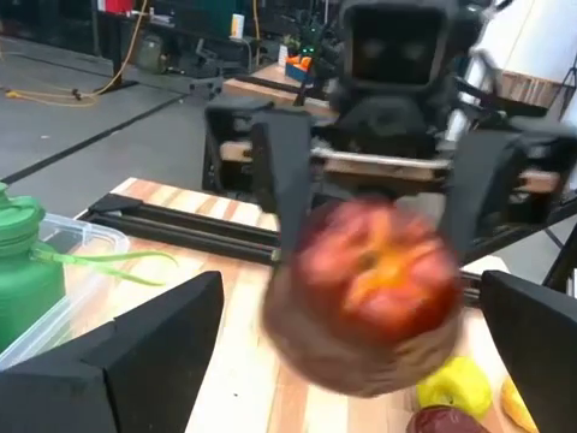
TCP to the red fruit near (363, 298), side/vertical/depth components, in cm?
0.1 centimetres right, 0.2 centimetres down, 0.3 centimetres back
